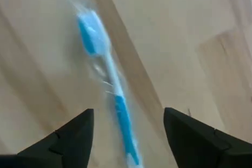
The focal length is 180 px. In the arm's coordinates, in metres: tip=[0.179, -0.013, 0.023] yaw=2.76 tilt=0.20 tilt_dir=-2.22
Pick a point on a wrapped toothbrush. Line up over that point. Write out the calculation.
Wrapped toothbrush: pixel (112, 99)
Going straight down, the gripper lands at: (126, 102)
Gap right in the image: about -0.012 m
Gap up in the image: about 0.001 m
Image right, in the arm's axes = (cos(yaw), sin(yaw)) = (cos(2.76), sin(2.76)) = (-0.928, 0.372)
Image up, in the arm's axes = (-sin(yaw), cos(yaw)) = (-0.372, -0.928)
Move = gap right * image right + gap up * image up = -0.012 * (-0.928, 0.372) + 0.001 * (-0.372, -0.928) = (0.011, -0.005) m
Goal = tip + move = (0.179, -0.013) + (0.011, -0.005) = (0.190, -0.018) m
Distance to move = sqrt(0.011^2 + (-0.005)^2) = 0.012 m
Lined up already (within 0.02 m)? 0.012 < 0.02, so yes
